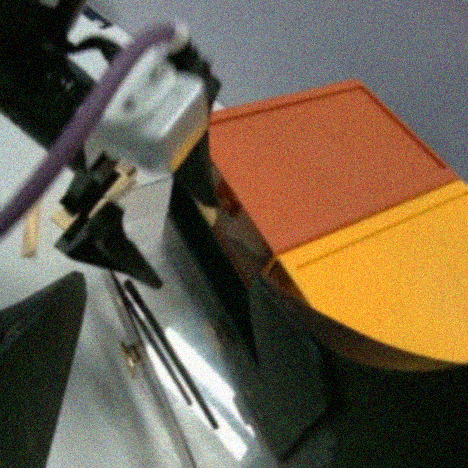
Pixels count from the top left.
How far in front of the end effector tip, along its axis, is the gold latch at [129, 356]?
About 56 millimetres.
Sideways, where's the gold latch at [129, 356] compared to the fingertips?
44 millimetres left.
